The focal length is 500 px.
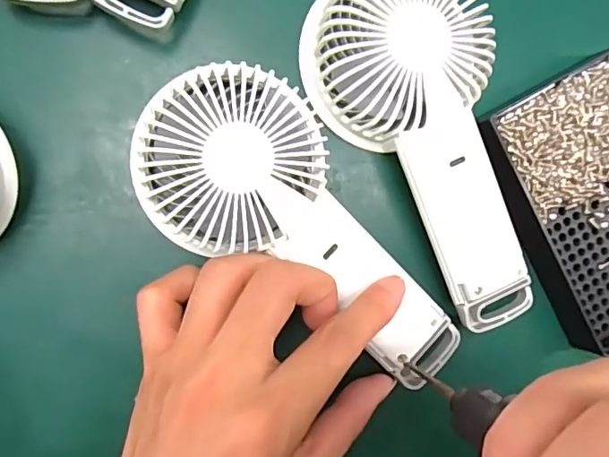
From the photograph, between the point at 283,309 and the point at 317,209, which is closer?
the point at 283,309

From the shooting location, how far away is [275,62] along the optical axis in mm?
265

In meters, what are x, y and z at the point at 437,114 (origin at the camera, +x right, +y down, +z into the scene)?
(0.060, -0.051, 0.223)

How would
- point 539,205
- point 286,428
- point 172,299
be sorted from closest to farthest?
point 286,428 → point 172,299 → point 539,205

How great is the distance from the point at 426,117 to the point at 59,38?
174mm

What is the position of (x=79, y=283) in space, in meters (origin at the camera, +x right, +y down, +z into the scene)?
(-0.105, 0.026, 0.230)

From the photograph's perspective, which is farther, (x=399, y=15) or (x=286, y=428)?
(x=399, y=15)

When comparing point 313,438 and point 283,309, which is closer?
point 283,309

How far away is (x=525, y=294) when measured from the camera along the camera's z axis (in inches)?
9.89

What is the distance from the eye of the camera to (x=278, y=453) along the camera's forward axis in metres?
0.167

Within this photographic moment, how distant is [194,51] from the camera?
245mm

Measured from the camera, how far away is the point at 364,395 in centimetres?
23.0

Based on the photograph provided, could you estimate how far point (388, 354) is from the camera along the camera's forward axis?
9.20 inches

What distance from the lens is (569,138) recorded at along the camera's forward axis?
24.8cm

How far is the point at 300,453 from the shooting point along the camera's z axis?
0.204 m

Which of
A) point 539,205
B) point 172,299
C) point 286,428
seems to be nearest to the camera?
point 286,428

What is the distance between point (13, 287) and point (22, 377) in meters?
0.042

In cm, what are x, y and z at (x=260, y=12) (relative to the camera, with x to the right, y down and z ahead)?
(-2.3, -11.1, 25.6)

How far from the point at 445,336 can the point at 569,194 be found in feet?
0.315

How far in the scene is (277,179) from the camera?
0.208 metres

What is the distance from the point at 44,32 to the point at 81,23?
0.017 metres

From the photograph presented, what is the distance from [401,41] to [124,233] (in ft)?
0.504

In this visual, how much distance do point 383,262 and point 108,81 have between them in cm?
15.6
